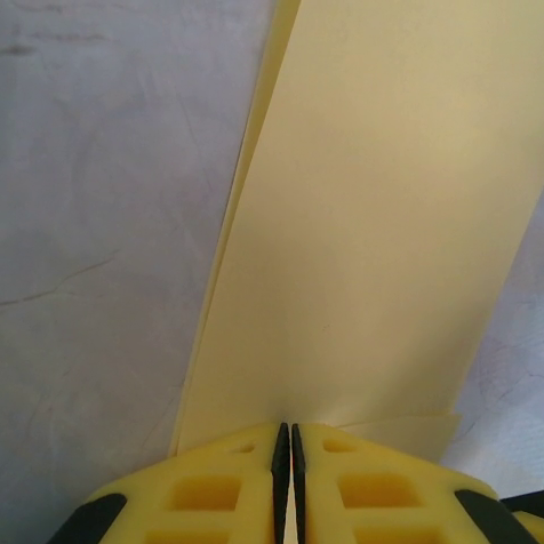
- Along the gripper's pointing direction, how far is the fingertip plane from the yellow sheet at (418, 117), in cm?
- About 2.5 cm, forward only.
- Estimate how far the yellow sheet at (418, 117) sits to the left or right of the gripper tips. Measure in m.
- Just about 0.026 m right.
